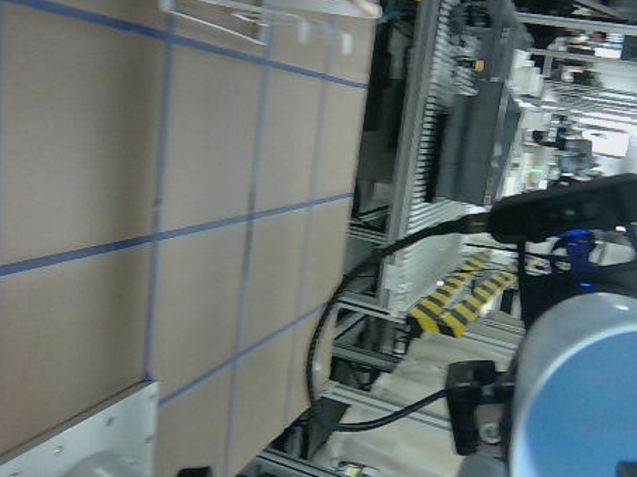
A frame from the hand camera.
[INFO] camera depth of the spot at (23, 141): 20 inches.
[INFO] the spot at (208, 68) camera range: 25 inches.
[INFO] closest to lens, the spot at (94, 467) or the spot at (101, 9): The spot at (101, 9).
